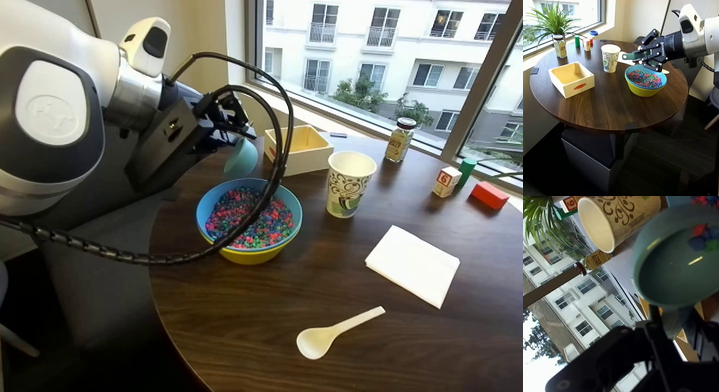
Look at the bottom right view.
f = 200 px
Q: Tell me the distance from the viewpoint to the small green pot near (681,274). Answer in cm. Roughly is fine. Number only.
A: 13
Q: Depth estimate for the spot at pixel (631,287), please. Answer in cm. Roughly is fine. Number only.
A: 63
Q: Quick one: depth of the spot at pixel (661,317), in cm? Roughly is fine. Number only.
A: 14
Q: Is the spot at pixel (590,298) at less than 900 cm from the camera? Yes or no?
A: yes
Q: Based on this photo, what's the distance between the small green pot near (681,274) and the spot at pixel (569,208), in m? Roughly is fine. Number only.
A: 0.46
